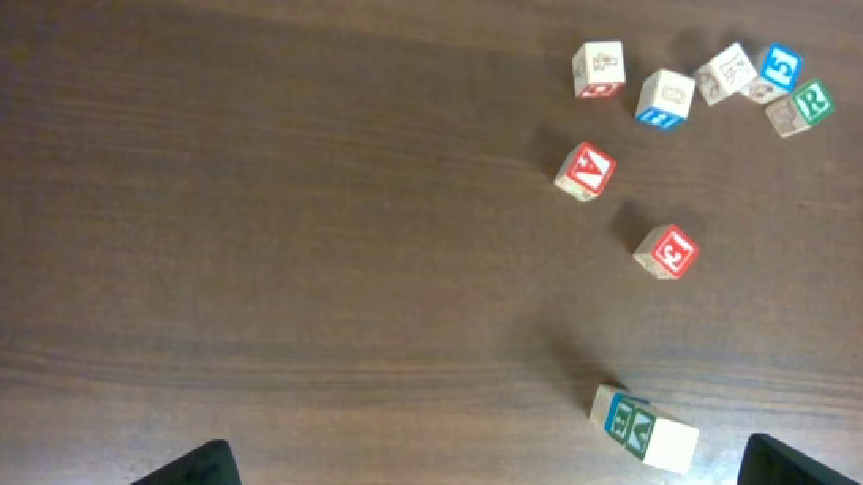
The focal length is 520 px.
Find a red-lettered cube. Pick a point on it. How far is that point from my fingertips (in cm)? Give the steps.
Where the fingertips would meet: pixel (488, 467), depth ≈ 9.5 cm
Red-lettered cube: pixel (588, 168), depth ≈ 37.3 cm
Forward = object depth - fingertip depth = 37.3 - 9.5 = 27.8 cm
Right of the fingertips ≈ 7.0 cm
Down from the fingertips ≈ -11.9 cm
Straight-line distance = √(forward² + right² + down²) = √(27.8² + 7.0² + (-11.9)²) = 31.0 cm
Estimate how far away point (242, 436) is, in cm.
36.5
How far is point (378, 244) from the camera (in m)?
0.38
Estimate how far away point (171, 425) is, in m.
0.36
